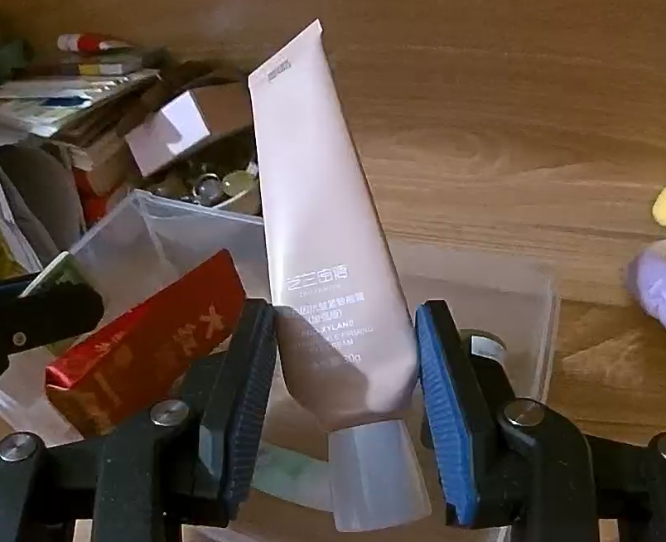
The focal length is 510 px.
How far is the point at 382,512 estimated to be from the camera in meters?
0.11

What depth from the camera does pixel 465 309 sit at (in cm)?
26.1

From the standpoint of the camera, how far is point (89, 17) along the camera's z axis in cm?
37.0

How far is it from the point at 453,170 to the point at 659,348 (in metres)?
0.19

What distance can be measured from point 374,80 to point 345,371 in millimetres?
261

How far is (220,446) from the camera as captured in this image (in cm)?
7.5

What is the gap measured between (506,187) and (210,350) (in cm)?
22.7

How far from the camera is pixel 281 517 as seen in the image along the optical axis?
224 mm

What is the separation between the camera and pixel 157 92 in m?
0.32

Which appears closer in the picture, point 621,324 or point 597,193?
point 621,324

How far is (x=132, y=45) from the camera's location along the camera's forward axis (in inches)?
14.72

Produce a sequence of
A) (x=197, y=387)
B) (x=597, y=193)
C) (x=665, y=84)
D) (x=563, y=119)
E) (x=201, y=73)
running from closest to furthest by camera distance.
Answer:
(x=197, y=387)
(x=665, y=84)
(x=563, y=119)
(x=597, y=193)
(x=201, y=73)

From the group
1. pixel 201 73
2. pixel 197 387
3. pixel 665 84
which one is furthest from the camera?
pixel 201 73

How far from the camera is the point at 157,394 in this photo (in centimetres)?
27.1

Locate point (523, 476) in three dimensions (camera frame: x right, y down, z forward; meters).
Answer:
(0.029, 0.032, 0.070)

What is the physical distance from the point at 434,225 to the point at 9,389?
31.2 cm

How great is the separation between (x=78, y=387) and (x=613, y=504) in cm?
23.0

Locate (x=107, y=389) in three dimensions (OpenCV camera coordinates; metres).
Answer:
(-0.114, 0.063, 0.239)

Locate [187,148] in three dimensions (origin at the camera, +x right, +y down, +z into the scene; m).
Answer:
(-0.099, -0.081, 0.329)

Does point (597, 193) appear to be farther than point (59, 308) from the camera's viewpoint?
Yes

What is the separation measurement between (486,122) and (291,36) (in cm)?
14.7

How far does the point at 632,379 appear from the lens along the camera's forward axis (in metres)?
0.25
